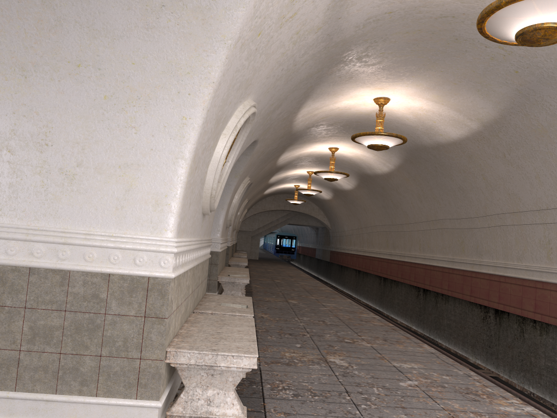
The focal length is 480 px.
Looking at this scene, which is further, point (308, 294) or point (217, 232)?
point (308, 294)

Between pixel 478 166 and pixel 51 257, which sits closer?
pixel 51 257

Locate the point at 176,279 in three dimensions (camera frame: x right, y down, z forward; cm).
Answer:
(-71, 49, 338)

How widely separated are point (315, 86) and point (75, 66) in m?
4.56

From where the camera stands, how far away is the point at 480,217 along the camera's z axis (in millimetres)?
10328

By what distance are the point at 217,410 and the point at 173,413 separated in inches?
11.3

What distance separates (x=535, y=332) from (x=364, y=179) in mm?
8563

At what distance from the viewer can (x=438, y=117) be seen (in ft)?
29.5

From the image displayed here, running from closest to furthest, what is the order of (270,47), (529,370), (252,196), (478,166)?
(270,47) → (529,370) → (478,166) → (252,196)

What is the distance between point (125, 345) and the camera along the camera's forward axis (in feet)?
10.1

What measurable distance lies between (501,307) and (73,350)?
28.3ft

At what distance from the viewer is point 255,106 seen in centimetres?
484

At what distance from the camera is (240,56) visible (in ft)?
10.8

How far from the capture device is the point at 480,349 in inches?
407

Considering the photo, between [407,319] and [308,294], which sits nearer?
[308,294]

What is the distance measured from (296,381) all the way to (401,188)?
1039cm

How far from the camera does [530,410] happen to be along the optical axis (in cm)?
419

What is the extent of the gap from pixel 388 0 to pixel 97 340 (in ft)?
13.5

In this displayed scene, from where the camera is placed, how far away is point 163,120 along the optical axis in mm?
3098

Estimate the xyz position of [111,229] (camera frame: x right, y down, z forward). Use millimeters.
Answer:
(-1082, 136, 3130)

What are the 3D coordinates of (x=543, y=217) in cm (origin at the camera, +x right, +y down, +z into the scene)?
(449, 15, 816)

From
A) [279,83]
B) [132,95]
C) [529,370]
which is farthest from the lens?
[529,370]

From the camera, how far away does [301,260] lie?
142 ft
